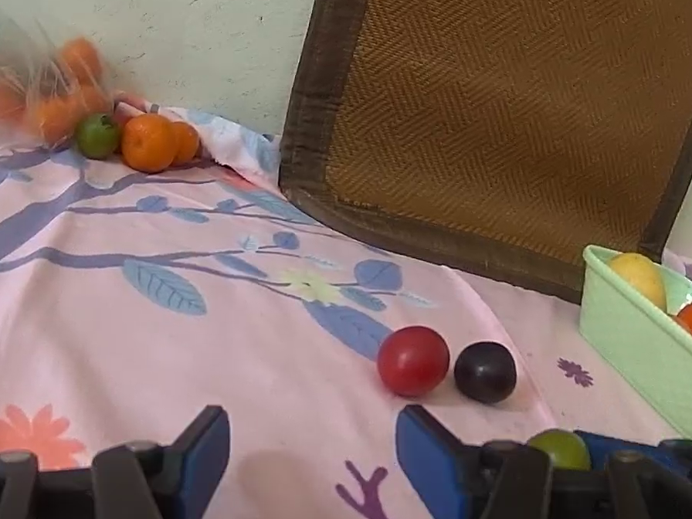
[request] Seen from the reverse side of a transparent slide of this photo, which side of the yellow fruit at [631, 267] is the red fruit at [412, 358] on: left or right?
[reply] right
[request] In a mirror-image copy of the picture, is the red fruit at [412, 358] farther left than the yellow fruit at [631, 267]?
[reply] no
